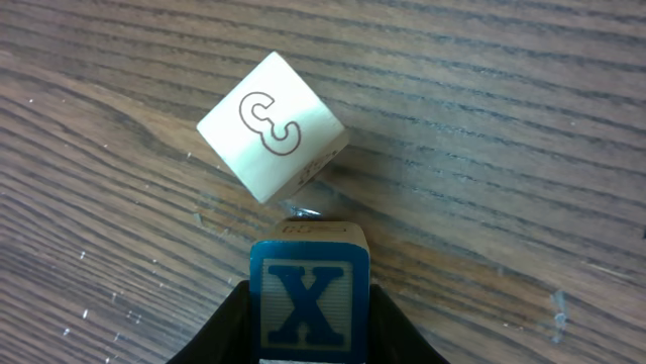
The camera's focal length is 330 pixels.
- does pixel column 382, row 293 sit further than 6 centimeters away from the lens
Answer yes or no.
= yes
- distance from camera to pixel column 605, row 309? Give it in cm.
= 10.4
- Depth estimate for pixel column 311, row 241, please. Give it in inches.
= 3.3
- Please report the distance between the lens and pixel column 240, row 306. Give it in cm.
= 7.6
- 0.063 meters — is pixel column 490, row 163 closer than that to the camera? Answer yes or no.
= no
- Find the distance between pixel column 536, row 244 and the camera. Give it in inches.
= 4.2
